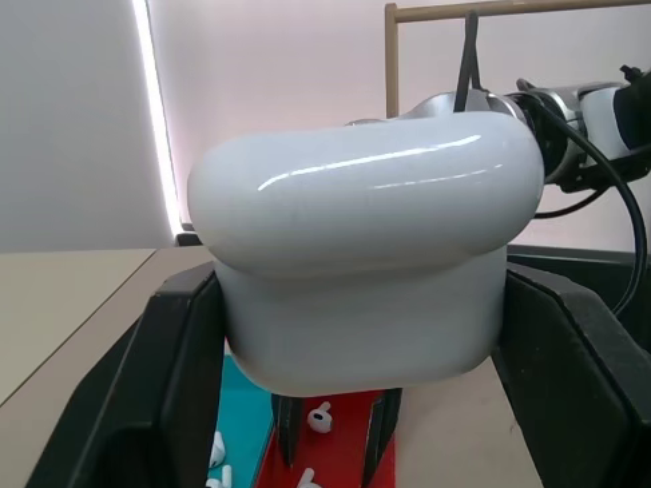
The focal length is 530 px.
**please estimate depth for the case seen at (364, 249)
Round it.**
approximately 8 cm

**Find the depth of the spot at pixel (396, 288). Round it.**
approximately 9 cm

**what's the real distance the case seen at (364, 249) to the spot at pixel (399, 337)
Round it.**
approximately 2 cm

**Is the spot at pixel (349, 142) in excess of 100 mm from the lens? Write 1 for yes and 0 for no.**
0

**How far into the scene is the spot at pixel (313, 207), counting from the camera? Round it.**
approximately 8 cm

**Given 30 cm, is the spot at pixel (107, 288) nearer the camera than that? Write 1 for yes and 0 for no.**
0

